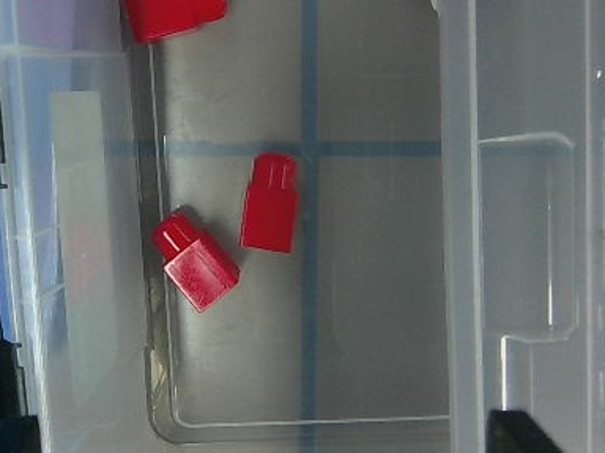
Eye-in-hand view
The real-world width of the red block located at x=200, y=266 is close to 3.3 cm.
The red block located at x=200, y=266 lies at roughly 43.9 cm from the camera.
